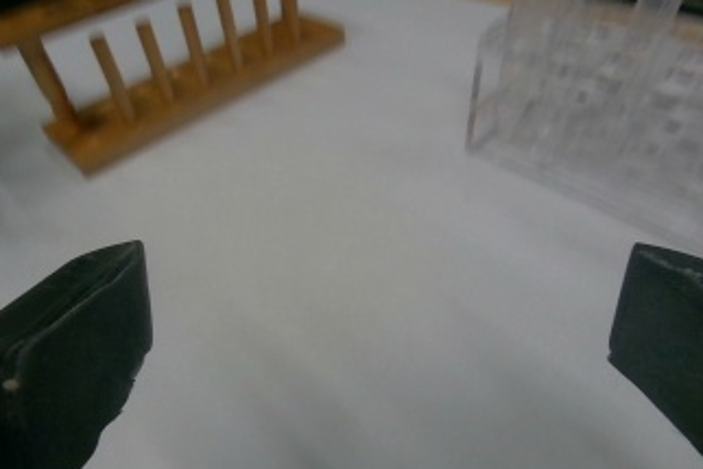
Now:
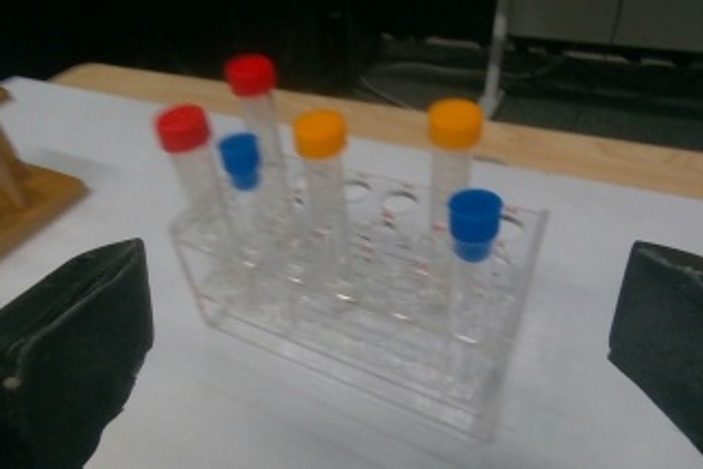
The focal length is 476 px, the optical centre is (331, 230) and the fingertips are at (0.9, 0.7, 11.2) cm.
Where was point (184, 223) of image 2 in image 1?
[493, 32]
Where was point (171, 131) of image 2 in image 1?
out of view
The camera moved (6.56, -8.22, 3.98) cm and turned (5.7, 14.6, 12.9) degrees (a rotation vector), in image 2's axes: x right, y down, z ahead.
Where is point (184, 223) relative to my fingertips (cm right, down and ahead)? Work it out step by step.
Match in image 1: (493, 32)
Lens distortion: small
With the camera's turn undone = (493, 32) rotated by (-5.7, -14.6, -12.9) degrees = (325, 76)
Parallax in y = 76 - 223 = -147 px
Pixels from centre = 76 - 230 = -154 px
Depth = (focal length * move down - pixels from centre * move ahead) / parallax = (476 * (-8.22) - (-154) * 3.98) / (-147) = (-3912.72 - (-612.92)) / (-147) = -3299.8 / (-147) = 22.4 cm
Right of the camera = (x - centre x) * depth / focal length = (184 - 331) * 22.4 / 476 = -6.9 cm
Down from the camera = (y - centre y) * depth / focal length = (223 - 230) * 22.4 / 476 = -0.3 cm
From the fingertips = (right, down, depth) - fingertips = (-6.9, -0.3, 22.4) - (0.9, 0.7, 11.2) = (-7.8, -1.0, 11.2) cm
Would closing now pinch that exact spot? no
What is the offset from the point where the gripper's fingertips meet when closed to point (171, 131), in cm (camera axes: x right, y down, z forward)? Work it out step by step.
Match in image 1: out of view, so can't triangulate
Depth ≈ 17.8 cm
Right of the camera = (x - centre x) * depth / focal length = (171 - 331) * 17.8 / 476 = -6.0 cm
Down from the camera = (y - centre y) * depth / focal length = (131 - 230) * 17.8 / 476 = -3.7 cm
From the fingertips = (right, down, depth) - fingertips = (-6.0, -3.7, 17.8) - (0.9, 0.7, 11.2) = (-6.9, -4.4, 6.6) cm
Would closing now pinch that exact spot? no
